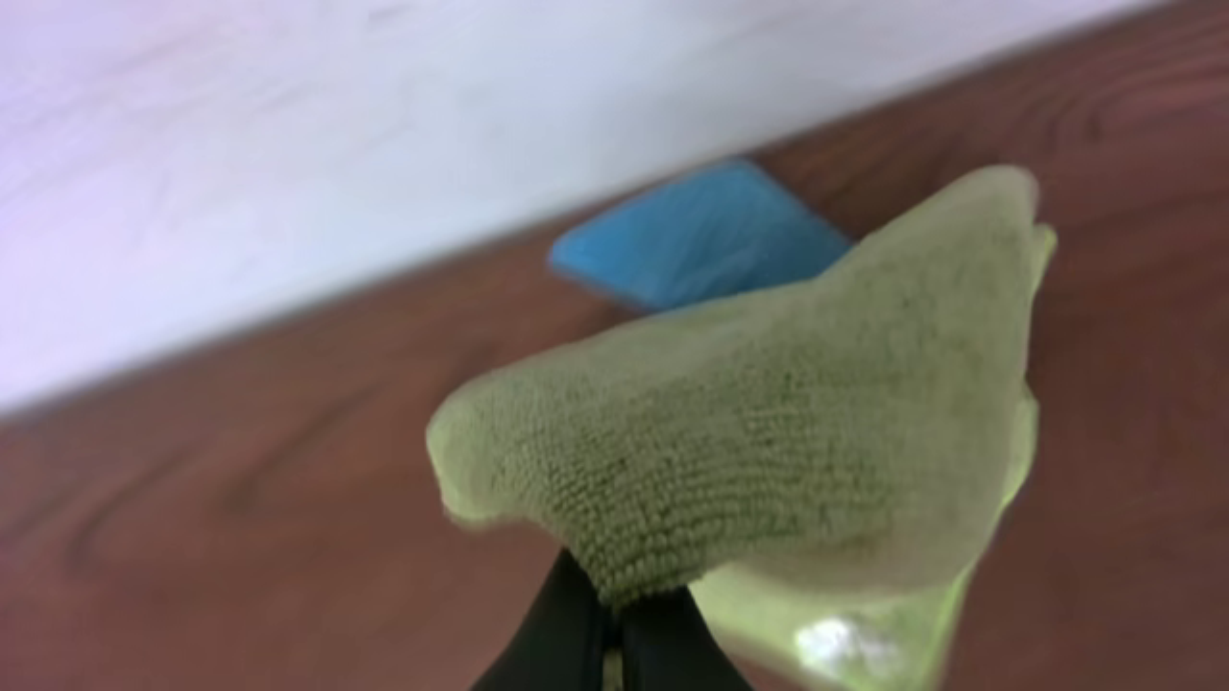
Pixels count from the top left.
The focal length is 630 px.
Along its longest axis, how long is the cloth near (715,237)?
approx. 5.5in
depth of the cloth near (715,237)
approx. 11.8in
